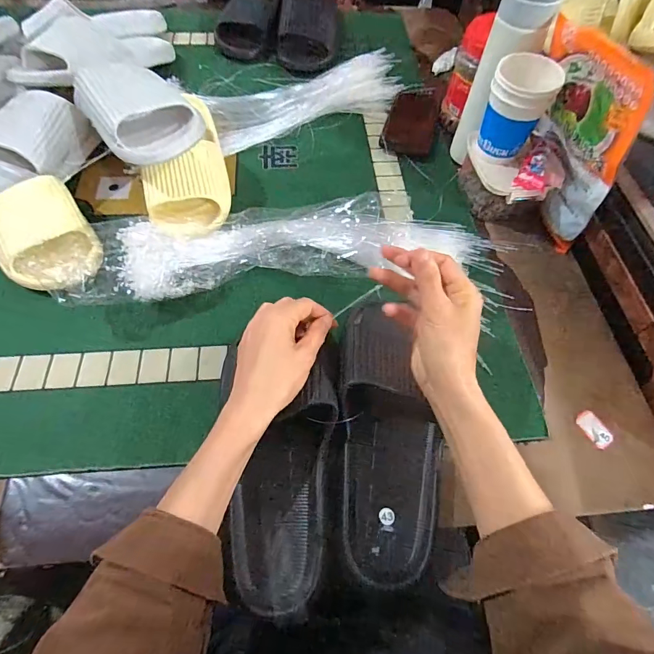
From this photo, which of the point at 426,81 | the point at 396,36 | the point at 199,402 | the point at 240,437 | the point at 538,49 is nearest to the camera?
the point at 240,437

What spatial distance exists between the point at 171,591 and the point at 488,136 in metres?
0.569

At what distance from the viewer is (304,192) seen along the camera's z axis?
575 millimetres

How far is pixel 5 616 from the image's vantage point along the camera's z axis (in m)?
0.357

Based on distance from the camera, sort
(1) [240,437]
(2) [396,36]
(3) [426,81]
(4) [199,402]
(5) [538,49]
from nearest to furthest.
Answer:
(1) [240,437] < (4) [199,402] < (5) [538,49] < (3) [426,81] < (2) [396,36]

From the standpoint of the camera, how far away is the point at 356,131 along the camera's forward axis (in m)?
0.635

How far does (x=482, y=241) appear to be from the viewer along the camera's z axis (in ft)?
1.676

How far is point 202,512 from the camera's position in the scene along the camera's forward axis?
284 millimetres

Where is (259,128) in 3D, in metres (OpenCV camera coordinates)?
(-0.105, -0.310, 0.616)

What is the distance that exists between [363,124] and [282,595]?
64.4 centimetres

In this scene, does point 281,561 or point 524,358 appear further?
point 524,358

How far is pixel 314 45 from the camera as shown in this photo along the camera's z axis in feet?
2.261

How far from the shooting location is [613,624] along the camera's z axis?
239 mm

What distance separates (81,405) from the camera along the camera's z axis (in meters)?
0.411

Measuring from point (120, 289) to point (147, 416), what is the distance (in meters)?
0.138

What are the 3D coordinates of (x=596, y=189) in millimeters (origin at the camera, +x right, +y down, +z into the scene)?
(307, -156, 450)

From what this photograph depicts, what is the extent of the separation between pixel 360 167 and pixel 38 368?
0.490 meters

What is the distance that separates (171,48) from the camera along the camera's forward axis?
2.320ft

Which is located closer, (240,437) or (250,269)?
(240,437)

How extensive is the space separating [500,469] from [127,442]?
1.148 feet

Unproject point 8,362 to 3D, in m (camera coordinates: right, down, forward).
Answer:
(-0.338, 0.038, 0.420)

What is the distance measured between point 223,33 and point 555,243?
2.215 feet

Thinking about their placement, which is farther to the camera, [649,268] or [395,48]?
[395,48]
